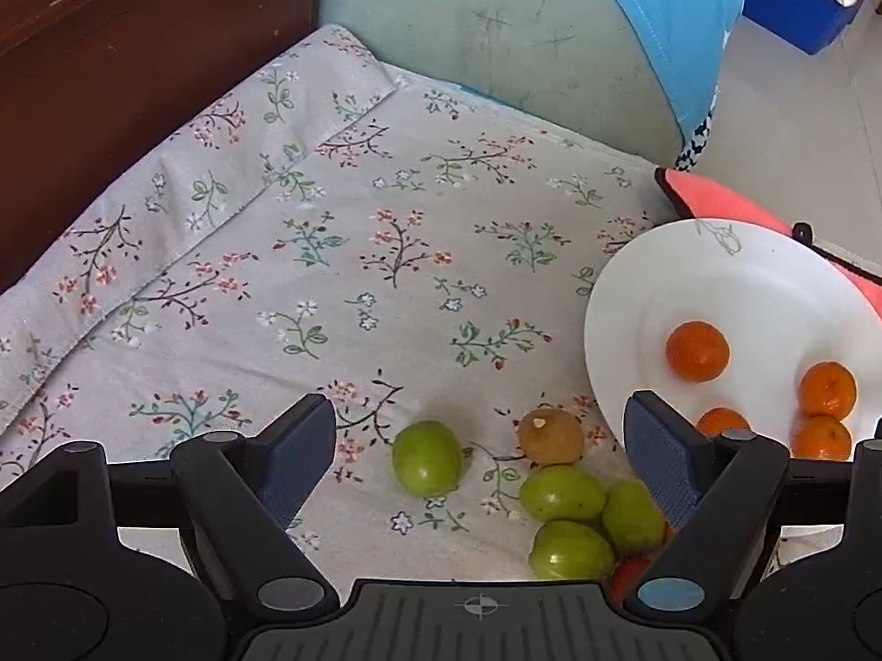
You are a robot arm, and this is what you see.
Which horizontal direction does the white plate at column 784, row 309 take toward the green fruit at column 427, row 454 in this image, right or left?
Answer: left
Which 3D move takes the orange at column 697, row 348 to the white plate at column 784, row 309, stated as camera left/right, up/down and forward/back distances? No need to be exact.
Answer: right: 8 cm; up: 1 cm; forward: 6 cm
Is the green fruit at column 427, row 454 thinner than 6 cm across? (yes/no)
Answer: yes
